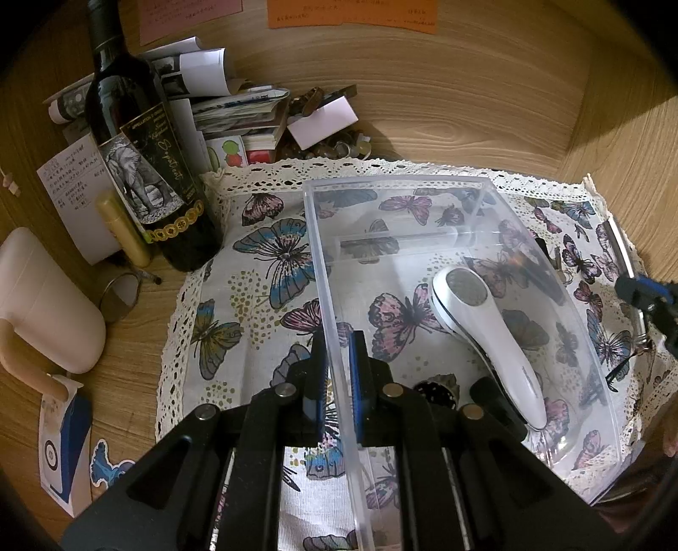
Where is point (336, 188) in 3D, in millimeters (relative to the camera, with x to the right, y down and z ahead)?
(-2, -62, 183)

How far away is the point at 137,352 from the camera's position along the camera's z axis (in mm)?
182

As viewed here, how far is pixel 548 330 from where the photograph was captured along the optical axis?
180mm

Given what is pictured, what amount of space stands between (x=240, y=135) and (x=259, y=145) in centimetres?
2.2

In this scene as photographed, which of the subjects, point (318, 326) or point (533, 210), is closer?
point (318, 326)

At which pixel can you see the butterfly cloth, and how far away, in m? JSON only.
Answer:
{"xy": [237, 297], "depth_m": 0.208}

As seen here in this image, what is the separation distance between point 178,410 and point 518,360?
24.6 centimetres

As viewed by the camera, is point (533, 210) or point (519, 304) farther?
point (533, 210)

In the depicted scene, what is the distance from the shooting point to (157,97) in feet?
0.41

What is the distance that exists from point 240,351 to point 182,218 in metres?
0.12

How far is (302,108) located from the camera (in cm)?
23.6

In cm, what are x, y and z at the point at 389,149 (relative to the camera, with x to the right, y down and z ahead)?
(7.4, -18.2, 34.6)

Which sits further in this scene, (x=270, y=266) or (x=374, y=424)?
(x=270, y=266)

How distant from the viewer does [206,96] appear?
186 mm

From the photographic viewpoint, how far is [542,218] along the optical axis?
27.2 centimetres

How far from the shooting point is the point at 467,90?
0.27 m

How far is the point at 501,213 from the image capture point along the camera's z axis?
181 mm

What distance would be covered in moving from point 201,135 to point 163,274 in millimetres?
152
